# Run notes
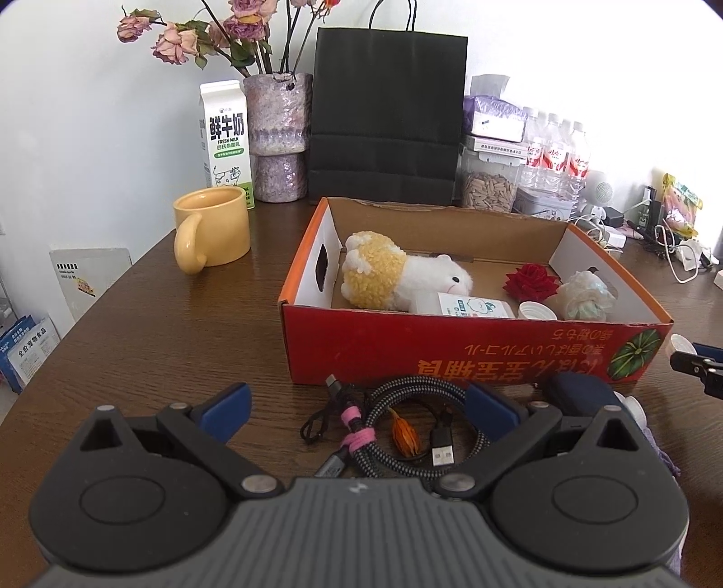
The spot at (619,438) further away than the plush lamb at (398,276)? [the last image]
no

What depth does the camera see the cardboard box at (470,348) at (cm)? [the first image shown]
21.1 centimetres

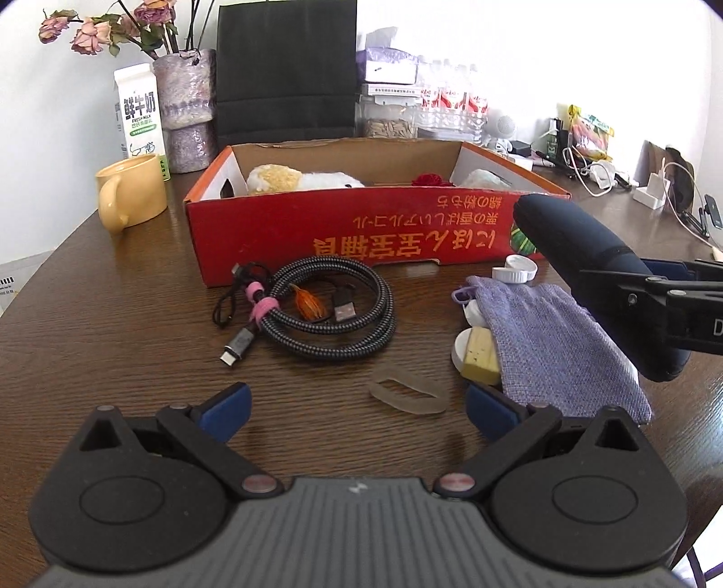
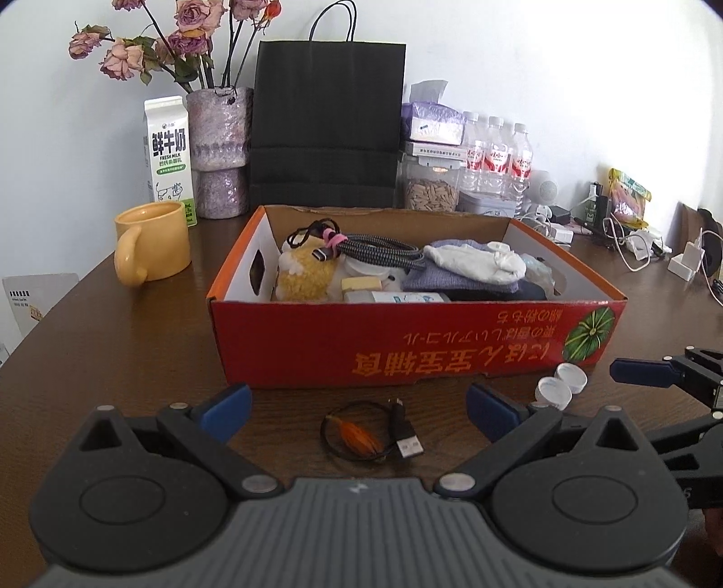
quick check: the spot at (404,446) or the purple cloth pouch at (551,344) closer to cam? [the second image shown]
the spot at (404,446)

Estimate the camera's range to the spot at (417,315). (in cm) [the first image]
19.6 centimetres

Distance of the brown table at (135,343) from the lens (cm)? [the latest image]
25.2 centimetres

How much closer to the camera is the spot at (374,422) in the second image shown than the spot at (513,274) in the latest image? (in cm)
8.5 centimetres

